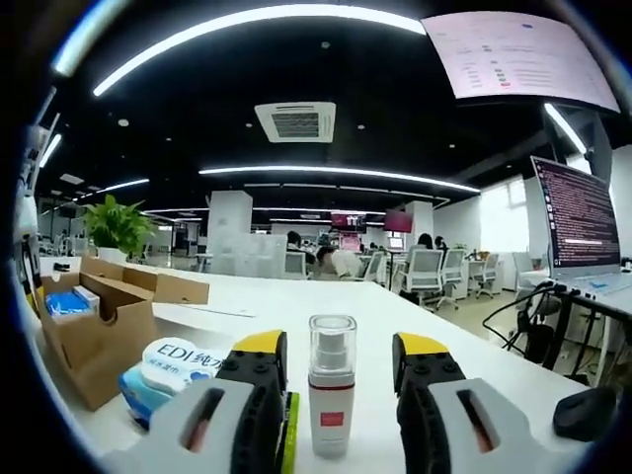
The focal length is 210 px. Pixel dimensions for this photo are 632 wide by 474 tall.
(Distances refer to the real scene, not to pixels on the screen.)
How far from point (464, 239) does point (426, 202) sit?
53.11 inches

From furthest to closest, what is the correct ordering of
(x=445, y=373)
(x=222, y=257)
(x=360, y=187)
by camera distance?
(x=360, y=187)
(x=222, y=257)
(x=445, y=373)

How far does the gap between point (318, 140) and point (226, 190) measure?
3.094m

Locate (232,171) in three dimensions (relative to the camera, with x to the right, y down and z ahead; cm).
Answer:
(-196.5, -136.7, 360.4)

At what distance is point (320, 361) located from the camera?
102 millimetres

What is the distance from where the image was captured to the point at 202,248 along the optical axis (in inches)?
178.35

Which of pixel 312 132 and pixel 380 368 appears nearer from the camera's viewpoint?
pixel 380 368

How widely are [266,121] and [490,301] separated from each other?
4.687 metres

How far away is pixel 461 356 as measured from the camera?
0.243 m

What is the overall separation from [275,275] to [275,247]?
0.518ft

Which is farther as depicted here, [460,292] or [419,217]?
[419,217]

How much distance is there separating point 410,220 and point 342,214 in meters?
1.200

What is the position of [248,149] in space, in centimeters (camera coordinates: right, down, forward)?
(-138.3, -150.1, 299.7)

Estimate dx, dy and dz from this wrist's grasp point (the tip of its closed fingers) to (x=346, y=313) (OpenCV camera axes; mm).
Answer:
(24, 131, 384)

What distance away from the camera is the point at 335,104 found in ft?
6.734

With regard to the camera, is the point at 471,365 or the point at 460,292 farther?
the point at 460,292

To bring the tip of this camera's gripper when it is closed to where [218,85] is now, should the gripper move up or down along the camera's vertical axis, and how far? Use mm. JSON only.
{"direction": "up", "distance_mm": 1769}

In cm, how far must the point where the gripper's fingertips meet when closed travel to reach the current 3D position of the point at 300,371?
16.7

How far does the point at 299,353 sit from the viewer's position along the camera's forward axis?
288 mm

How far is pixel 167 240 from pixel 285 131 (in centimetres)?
431.1

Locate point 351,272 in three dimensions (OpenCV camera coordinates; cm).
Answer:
(23.6, 39.7, 262.1)

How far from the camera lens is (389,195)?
478.1cm

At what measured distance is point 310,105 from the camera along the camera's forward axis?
195.9 centimetres

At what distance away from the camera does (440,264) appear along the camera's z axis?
2.625 meters

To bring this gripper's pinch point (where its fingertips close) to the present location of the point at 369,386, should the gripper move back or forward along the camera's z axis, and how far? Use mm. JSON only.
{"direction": "forward", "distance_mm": 76}

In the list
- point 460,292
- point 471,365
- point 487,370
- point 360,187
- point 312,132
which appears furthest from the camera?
point 360,187

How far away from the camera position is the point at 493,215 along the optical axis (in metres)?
3.621
